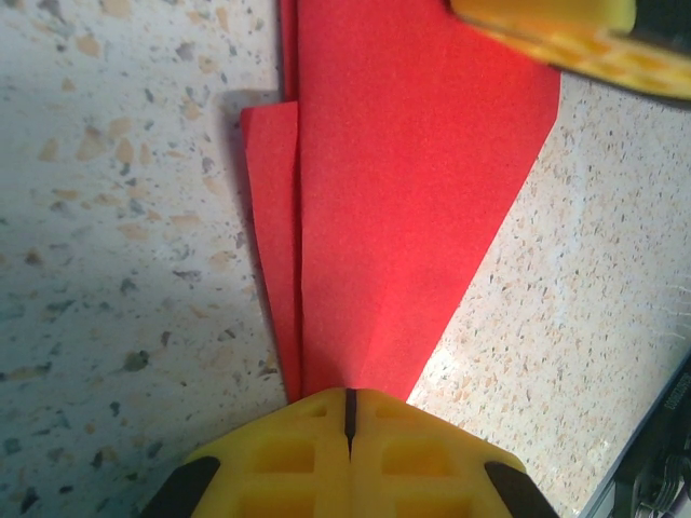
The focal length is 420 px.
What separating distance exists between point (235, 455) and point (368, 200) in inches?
2.07

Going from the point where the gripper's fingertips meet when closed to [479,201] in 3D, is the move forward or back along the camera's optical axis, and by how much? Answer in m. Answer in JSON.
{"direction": "forward", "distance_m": 0.021}

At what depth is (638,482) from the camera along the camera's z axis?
256 millimetres

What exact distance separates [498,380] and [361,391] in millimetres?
72

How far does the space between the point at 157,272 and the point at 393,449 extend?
0.05m

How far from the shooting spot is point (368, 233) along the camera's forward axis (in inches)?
3.47

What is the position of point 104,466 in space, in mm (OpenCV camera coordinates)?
(-38, 33, 65)

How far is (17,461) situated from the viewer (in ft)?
0.19

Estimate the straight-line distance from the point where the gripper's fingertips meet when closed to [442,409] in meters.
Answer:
0.04

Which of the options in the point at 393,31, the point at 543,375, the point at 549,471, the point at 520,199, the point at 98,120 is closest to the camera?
the point at 98,120

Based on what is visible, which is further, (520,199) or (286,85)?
(520,199)

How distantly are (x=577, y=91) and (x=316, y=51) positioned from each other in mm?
110

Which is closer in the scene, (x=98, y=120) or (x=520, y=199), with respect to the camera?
(x=98, y=120)

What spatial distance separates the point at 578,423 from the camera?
0.20 meters

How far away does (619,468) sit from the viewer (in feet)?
0.83

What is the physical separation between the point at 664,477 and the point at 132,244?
372mm

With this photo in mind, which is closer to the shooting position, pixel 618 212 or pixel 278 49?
pixel 278 49

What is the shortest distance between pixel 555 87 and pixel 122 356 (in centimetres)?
13.1

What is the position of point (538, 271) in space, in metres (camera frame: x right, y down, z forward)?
(0.067, 0.005, 0.146)

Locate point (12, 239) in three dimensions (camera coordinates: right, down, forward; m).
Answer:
(-0.043, -0.002, 0.053)

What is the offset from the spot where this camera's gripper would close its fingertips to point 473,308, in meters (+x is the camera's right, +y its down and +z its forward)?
(0.036, -0.020, 0.030)

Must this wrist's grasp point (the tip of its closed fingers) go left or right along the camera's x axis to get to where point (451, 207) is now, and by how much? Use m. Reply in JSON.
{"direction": "right", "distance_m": 0.026}

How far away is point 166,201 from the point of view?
0.07 meters

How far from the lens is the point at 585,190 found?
0.524 feet

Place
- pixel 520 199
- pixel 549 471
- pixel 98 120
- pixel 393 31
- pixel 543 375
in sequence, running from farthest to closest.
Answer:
pixel 549 471 > pixel 543 375 > pixel 520 199 > pixel 393 31 > pixel 98 120

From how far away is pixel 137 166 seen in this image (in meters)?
0.06

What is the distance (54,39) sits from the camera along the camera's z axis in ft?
0.17
